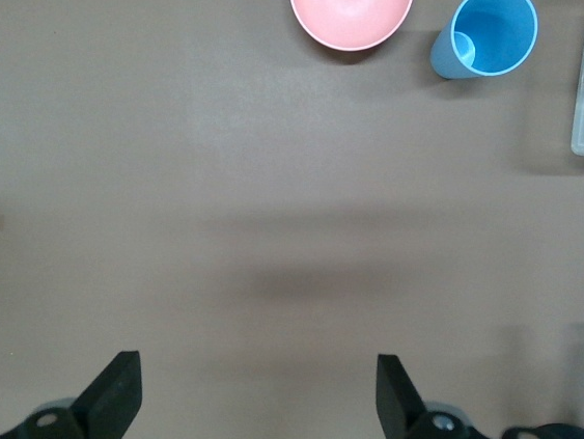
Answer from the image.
How far is the spot at pixel [521, 100] from me, looking through this camera? A rough figure will do. Answer in a sentence.
The spot at pixel [521, 100] sits about 50 cm away.

Does the gap between the lens and the spot at pixel [81, 43] exceed 30 cm?
yes

Along the viewing direction, how far away is the spot at pixel [453, 267]? A rough figure will do. Tell me briefly.
Close to 54 cm.

From this vantage point, how far off is the spot at pixel [33, 206]? A rough figure will do. Tell me briefly.
53 cm from the camera.

Give me the range from the camera to the spot at pixel [398, 138]. A rough figure will do. Tell me briefly.
51 cm, roughly.

what depth is the spot at pixel [318, 284] at
A rough figure will do. Answer in a sentence.
I'd estimate 54 cm.

depth from camera for the spot at pixel [342, 183]
A rough figure will do. Answer in a sentence.
Its depth is about 52 cm.

